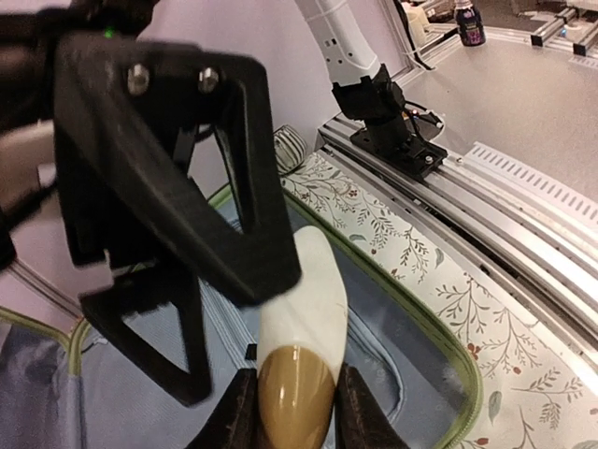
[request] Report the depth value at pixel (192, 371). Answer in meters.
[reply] 0.128 meters
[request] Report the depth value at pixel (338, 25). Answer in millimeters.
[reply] 340 millimeters
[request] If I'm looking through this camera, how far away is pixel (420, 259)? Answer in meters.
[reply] 0.352 meters
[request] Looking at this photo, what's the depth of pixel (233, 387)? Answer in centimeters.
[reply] 7.1 centimeters
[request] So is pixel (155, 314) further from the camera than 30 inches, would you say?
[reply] No
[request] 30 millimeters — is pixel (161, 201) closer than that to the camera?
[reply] No
